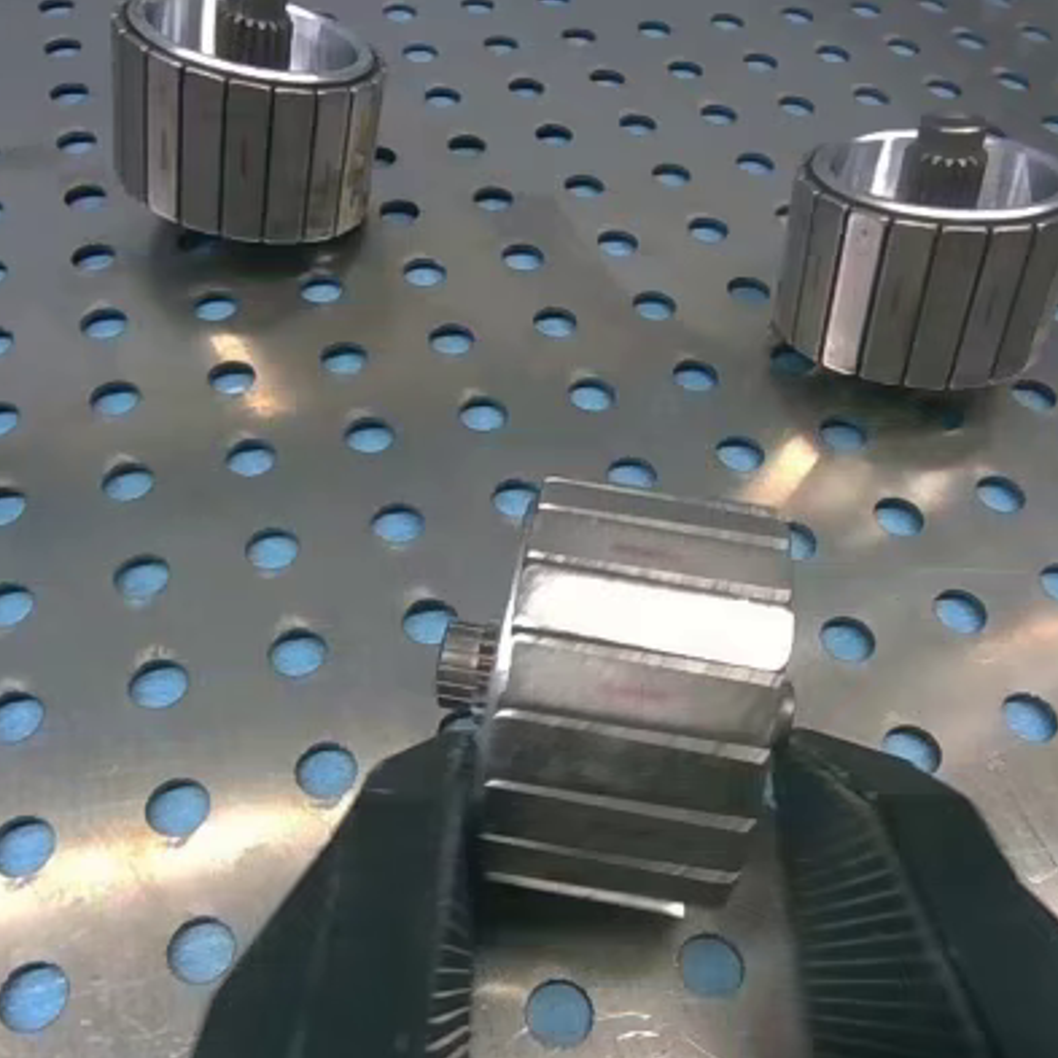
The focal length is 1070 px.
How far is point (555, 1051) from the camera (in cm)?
10.3
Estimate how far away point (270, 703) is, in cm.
12.6
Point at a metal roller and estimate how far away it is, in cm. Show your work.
Position in the image: (932, 227)
Opposite edges: (789, 214), (1054, 285)
Apparent size = √((1054 − 789)² + (285 − 214)²) = 274 px
True size ≈ 4.0 cm
Depth = focal length × true size / apparent size = 1070 × 4.0 / 274 = 15.6 cm
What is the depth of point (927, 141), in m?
0.163
